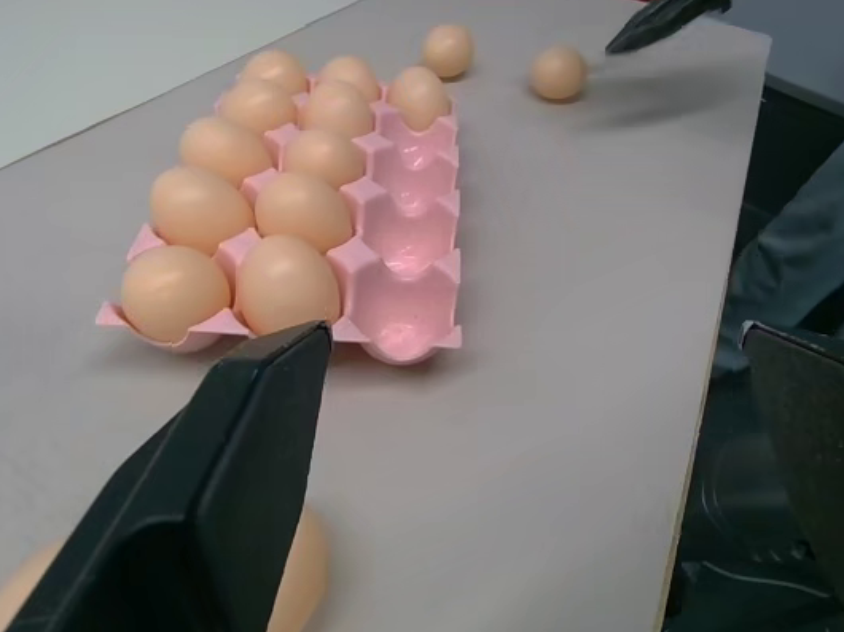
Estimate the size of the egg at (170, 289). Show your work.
Real size ≈ 3.5 cm
Endpoints: (128, 321), (210, 261)
Apparent size = √((210 - 128)² + (321 - 261)²) = 102 px
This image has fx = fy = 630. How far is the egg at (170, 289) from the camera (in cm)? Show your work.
Depth = focal length · real size / apparent size = 630 · 3.5 / 102 = 21.6 cm
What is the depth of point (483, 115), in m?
0.43
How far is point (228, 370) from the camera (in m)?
0.08
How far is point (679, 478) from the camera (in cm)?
23.0
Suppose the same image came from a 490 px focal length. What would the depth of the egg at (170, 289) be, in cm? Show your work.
Depth = focal length · real size / apparent size = 490 · 3.5 / 102 = 16.8 cm
